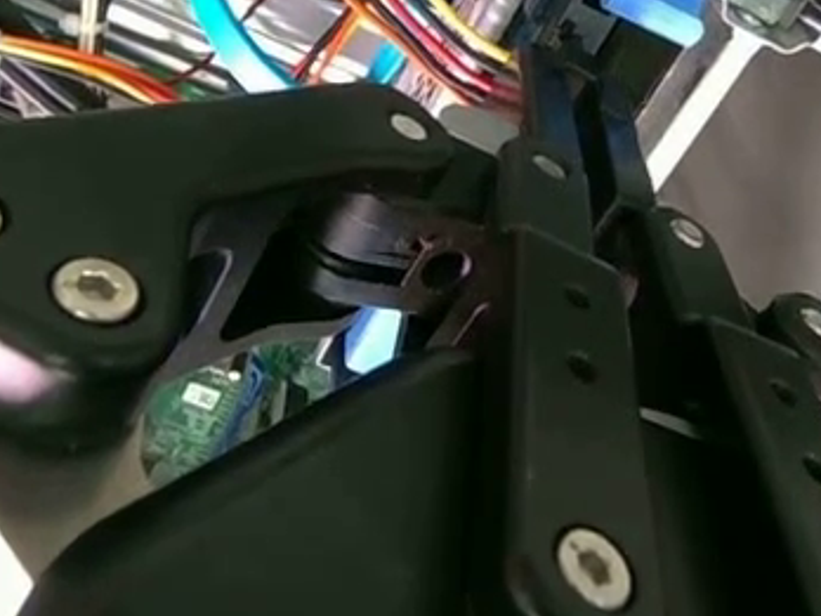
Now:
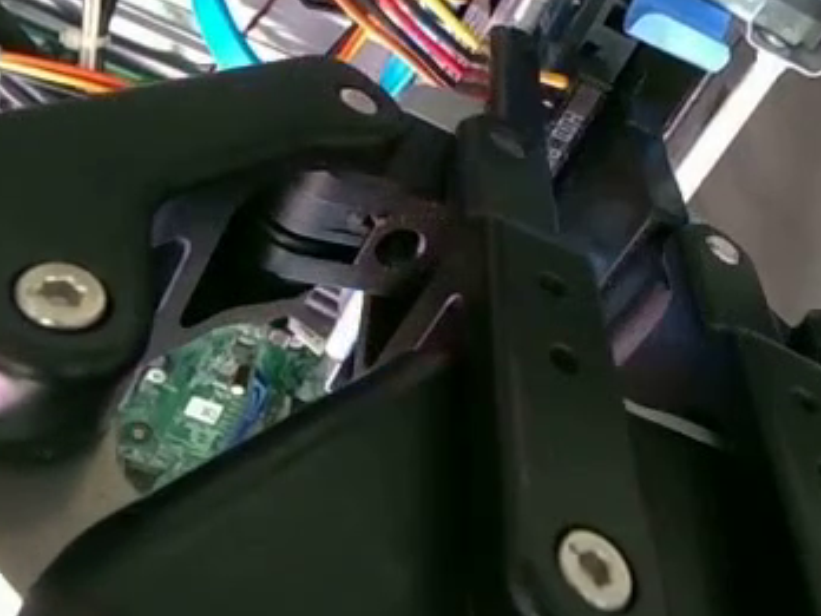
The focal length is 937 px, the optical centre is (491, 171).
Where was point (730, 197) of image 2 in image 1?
[713, 176]
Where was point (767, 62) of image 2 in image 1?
[743, 40]
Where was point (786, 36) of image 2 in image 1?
[762, 15]
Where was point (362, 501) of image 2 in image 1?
on the gripper
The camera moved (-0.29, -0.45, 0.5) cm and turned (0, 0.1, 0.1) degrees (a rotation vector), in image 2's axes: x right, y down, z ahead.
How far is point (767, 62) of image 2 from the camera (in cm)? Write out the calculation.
Same point in image 1: (743, 40)
Lens distortion: small
With the camera's turn undone = (743, 40) rotated by (0, -0.1, -0.1) degrees = (741, 40)
Parallax in x = 741 - 767 = -26 px
Pixels from centre = 741 - 491 = 250 px
Depth = (focal length · move right - pixels from centre · move ahead) / parallax = (937 · (-0.29) - 250 · 0.5) / (-26) = (-271.73 - 125) / (-26) = -396.73 / (-26) = 15.3 cm
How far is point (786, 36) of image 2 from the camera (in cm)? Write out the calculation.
Same point in image 1: (762, 15)
Lens distortion: small
With the camera's turn undone = (762, 15) rotated by (0, -0.1, -0.1) degrees = (760, 15)
Parallax in x = 760 - 786 = -26 px
Pixels from centre = 760 - 491 = 269 px
Depth = (focal length · move right - pixels from centre · move ahead) / parallax = (937 · (-0.29) - 269 · 0.5) / (-26) = (-271.73 - 134.5) / (-26) = -406.23 / (-26) = 15.6 cm
